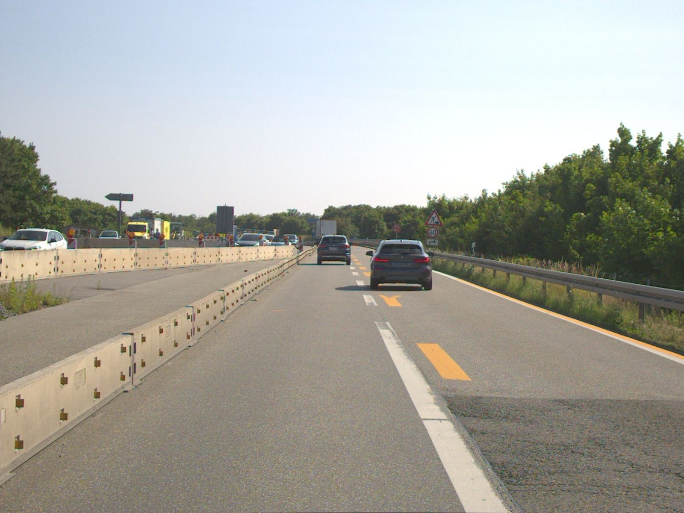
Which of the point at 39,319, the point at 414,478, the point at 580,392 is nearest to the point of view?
the point at 414,478

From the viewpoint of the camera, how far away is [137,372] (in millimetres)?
13604

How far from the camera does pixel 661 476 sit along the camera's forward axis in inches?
377

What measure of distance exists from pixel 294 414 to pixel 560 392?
3.42 meters

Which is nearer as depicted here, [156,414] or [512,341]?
[156,414]

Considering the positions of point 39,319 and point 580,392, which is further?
point 39,319

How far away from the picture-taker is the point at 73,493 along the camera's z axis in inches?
332

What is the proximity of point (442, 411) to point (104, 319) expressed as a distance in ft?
45.2

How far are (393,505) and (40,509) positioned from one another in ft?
6.35

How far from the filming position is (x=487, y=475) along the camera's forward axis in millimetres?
9305

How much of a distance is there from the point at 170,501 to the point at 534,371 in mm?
9135

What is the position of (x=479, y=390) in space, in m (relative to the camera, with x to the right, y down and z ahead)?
(1.35, 1.32, 14.45)

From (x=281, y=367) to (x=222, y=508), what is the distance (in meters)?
8.59

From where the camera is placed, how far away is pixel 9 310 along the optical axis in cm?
2674

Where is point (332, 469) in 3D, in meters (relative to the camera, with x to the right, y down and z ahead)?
(-0.06, 1.36, 9.39)

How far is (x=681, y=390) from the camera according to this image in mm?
15365

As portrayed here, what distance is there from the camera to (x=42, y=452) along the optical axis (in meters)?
9.74

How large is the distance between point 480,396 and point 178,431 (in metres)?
3.77

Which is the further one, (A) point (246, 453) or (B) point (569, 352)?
(B) point (569, 352)

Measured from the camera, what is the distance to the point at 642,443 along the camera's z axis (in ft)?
36.2

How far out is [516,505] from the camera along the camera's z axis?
8.23 meters

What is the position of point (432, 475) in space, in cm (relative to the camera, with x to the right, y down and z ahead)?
(57, 138, 929)

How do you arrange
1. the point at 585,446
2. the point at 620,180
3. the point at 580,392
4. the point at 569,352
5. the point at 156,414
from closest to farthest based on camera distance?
the point at 585,446 → the point at 156,414 → the point at 580,392 → the point at 569,352 → the point at 620,180
